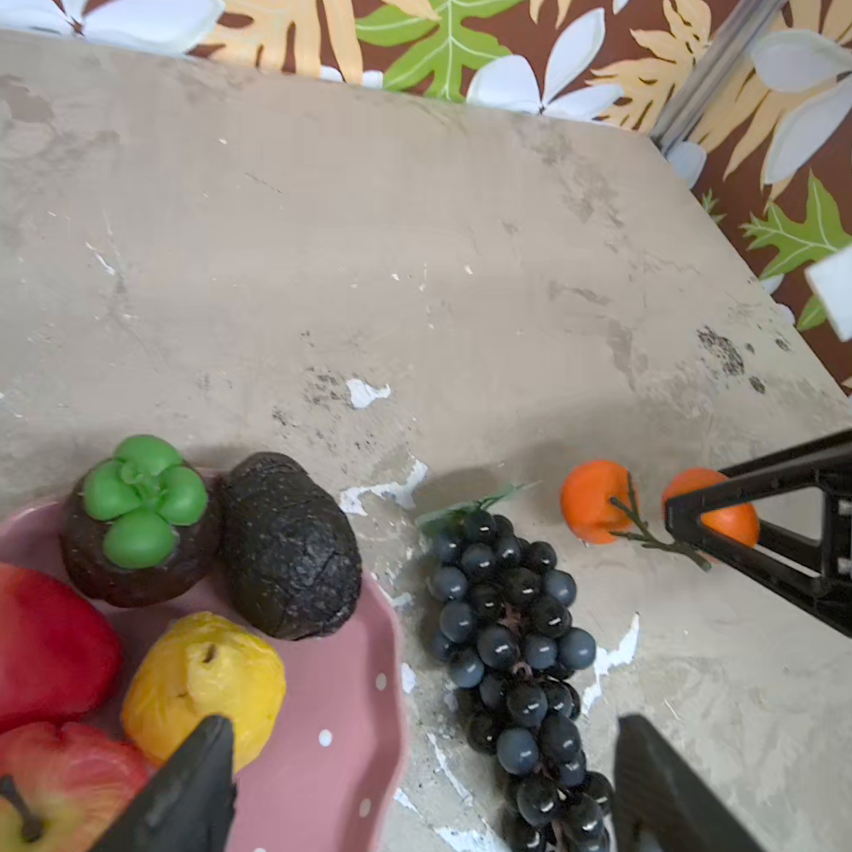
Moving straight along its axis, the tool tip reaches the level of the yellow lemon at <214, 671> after 76 mm.
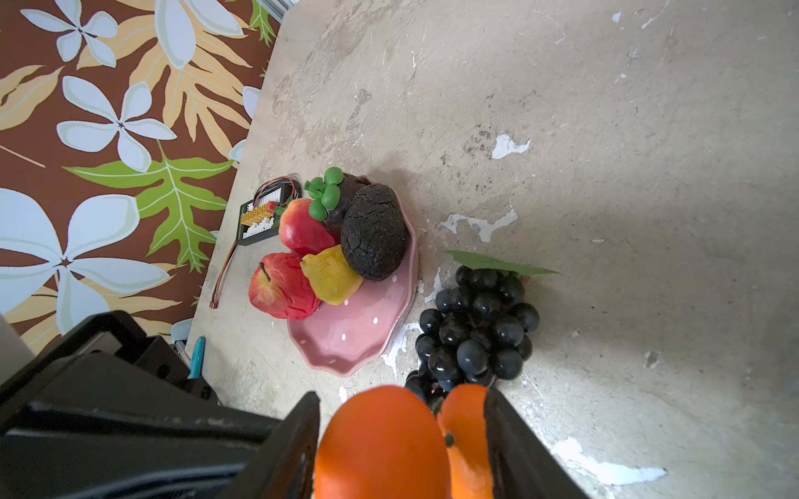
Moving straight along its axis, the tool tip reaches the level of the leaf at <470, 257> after 127 mm.
